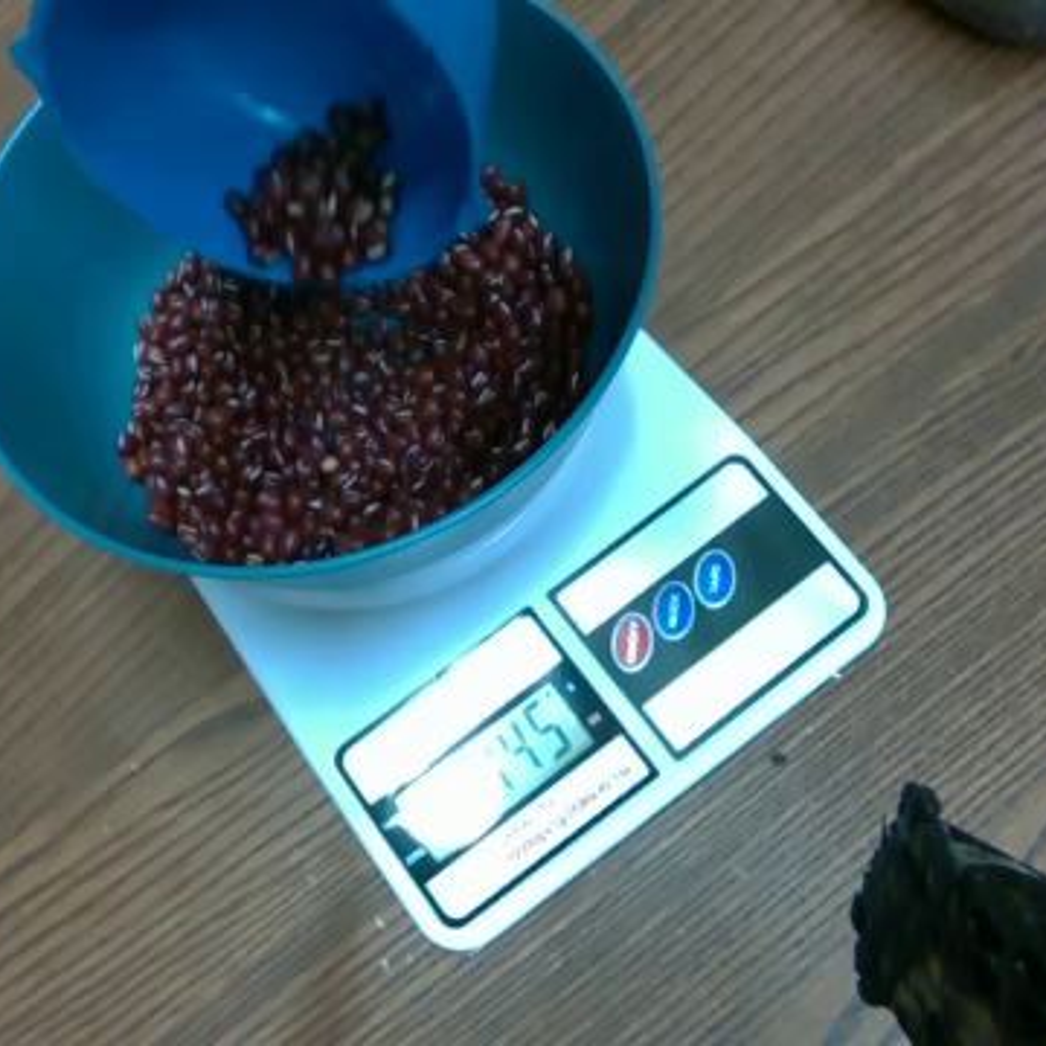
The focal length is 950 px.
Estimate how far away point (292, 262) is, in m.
0.212
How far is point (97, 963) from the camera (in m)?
0.267
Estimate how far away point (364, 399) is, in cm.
25.9
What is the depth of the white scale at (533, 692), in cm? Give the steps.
Real size ≈ 15.2 cm
Opposite edges: (320, 776), (777, 472)
Apparent size = sqrt((777 - 320)^2 + (776 - 472)^2) = 549 px
Depth = focal length * real size / apparent size = 950 * 15.2 / 549 = 26.3 cm
